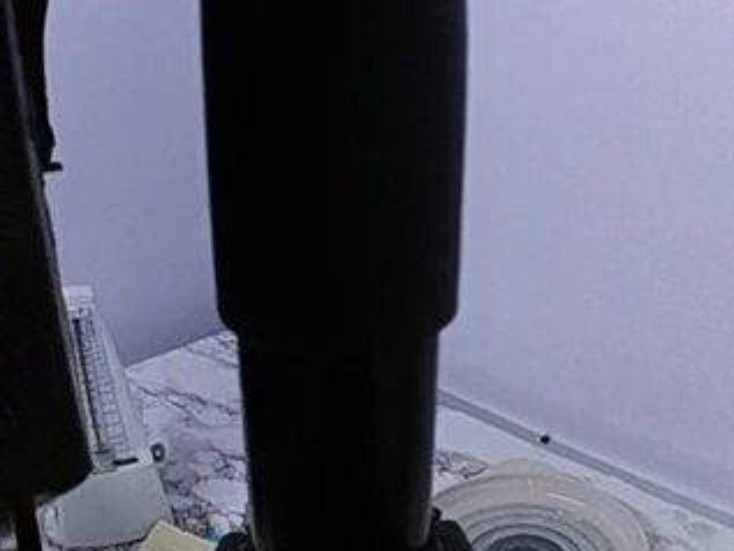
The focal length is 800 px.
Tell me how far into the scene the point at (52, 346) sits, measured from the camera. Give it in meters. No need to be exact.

The point at (52, 346) sits about 0.08 m away.

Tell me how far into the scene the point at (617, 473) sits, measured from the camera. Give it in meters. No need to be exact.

The point at (617, 473) sits about 0.68 m away.

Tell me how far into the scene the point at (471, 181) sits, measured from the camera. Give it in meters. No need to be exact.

The point at (471, 181) sits about 0.74 m away.

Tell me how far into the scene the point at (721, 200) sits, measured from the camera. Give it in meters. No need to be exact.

The point at (721, 200) sits about 0.56 m away.

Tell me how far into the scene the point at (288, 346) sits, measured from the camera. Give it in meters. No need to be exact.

The point at (288, 346) sits about 0.08 m away.

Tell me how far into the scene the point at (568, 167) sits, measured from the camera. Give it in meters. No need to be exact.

The point at (568, 167) sits about 0.65 m away.

